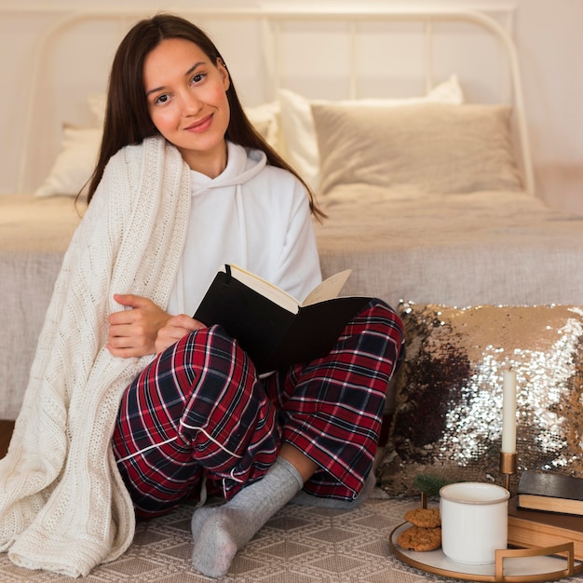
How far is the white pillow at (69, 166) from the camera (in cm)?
286.3
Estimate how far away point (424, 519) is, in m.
1.375
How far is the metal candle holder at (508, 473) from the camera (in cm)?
135.2
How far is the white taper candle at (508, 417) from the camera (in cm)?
135.9
